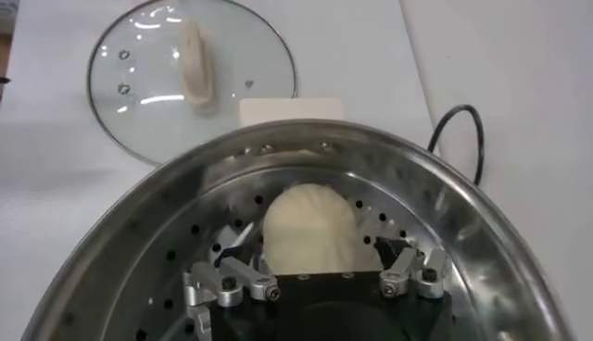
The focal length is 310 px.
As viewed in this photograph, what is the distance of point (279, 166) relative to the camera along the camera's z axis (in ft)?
0.801

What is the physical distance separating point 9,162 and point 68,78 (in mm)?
127

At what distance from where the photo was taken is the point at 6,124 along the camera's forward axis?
0.374 m

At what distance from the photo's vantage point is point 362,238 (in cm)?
25.6

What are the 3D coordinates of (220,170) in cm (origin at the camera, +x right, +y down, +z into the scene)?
(-5.5, -0.4, 21.7)

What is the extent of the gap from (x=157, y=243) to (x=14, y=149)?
29.6 cm

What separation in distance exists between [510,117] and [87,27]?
67.5 cm

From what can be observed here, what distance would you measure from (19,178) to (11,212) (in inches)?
1.61

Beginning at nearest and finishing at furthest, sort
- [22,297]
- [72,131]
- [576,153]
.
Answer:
[22,297] → [72,131] → [576,153]

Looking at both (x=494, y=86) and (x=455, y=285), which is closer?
(x=455, y=285)

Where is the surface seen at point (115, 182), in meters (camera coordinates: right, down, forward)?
(-0.225, 0.007, 0.372)

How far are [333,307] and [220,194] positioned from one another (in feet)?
0.436

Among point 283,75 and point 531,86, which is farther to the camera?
point 531,86

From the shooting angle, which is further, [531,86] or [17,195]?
[531,86]

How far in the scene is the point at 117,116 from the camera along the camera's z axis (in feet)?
1.297

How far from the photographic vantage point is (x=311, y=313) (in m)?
0.136

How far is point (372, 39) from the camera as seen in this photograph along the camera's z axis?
1.669ft

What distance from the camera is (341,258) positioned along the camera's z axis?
20.3cm

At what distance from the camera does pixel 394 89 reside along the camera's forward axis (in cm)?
48.6

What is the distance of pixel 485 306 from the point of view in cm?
21.4

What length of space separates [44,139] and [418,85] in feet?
1.761

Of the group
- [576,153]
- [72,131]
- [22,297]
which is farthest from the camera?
[576,153]

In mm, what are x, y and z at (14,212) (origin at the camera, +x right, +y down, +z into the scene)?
(-325, 42, 345)
